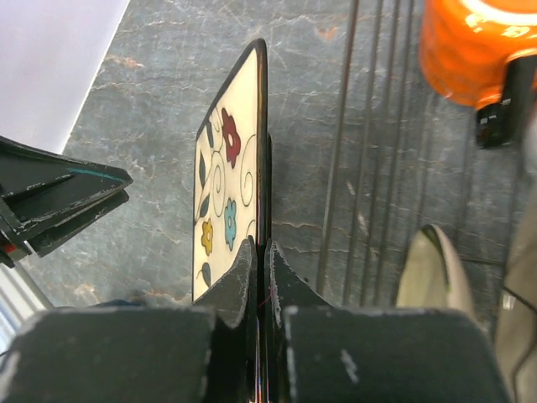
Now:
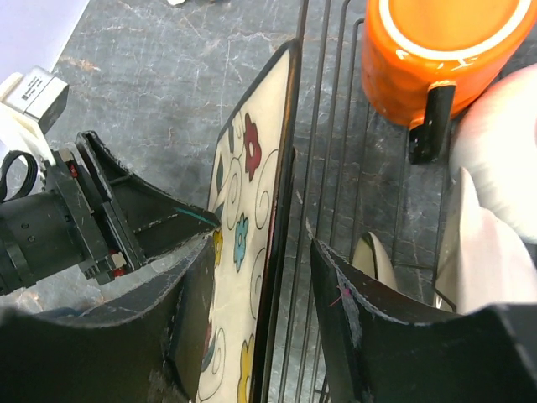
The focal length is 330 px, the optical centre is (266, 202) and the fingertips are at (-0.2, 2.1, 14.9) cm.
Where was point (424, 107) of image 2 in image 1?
[500, 82]
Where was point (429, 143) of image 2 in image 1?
[500, 125]
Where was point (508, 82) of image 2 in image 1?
out of view
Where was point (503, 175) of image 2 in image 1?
out of view
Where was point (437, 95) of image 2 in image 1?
[518, 67]
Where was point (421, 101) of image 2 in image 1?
[495, 76]
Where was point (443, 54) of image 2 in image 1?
[529, 18]
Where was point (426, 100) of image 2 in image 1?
[502, 74]
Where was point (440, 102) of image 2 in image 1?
[520, 75]
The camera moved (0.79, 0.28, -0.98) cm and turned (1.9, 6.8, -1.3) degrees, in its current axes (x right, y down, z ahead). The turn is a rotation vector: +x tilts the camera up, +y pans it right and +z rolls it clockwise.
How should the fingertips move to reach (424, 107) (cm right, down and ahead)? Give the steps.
Match in image 1: (500, 82)
Lens distortion: small
With the camera's turn undone = (500, 82) rotated by (-1.9, -6.8, 1.3) degrees = (446, 107)
Parallax in x = 446 - 424 = 22 px
Pixels from centre = 446 - 266 = 180 px
Depth = (focal length × move right - pixels from centre × move ahead) / parallax = (330 × 0.79 - 180 × (-0.98)) / 22 = (260.7 - (-176.4)) / 22 = 437.1 / 22 = 19.9 cm
Right of the camera = (x - centre x) × depth / focal length = (424 - 266) × 19.9 / 330 = 9.5 cm
Down from the camera = (y - centre y) × depth / focal length = (107 - 202) × 19.9 / 330 = -5.7 cm
Offset = (right, down, depth) - fingertips = (9.5, -5.7, 19.9) - (-0.2, 2.1, 14.9) = (9.7, -7.8, 5.0) cm
Between the fingers? no
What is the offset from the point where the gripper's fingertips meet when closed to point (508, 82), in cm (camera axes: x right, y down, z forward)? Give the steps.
Match in image 1: out of view, so can't triangulate
Estimated depth ≈ 19.4 cm
Right of the camera ≈ 14.4 cm
Down from the camera ≈ -7.1 cm
Offset = (right, down, depth) - fingertips = (14.4, -7.1, 19.4) - (-0.2, 2.1, 14.9) = (14.6, -9.2, 4.5) cm
Between the fingers? no
